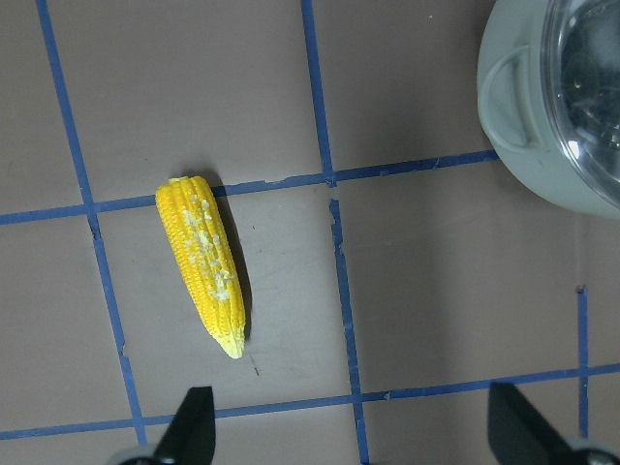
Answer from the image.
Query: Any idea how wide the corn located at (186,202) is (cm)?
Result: 4.7 centimetres.
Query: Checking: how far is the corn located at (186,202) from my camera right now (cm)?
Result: 39.6 centimetres.
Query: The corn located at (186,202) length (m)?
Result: 0.182 metres.
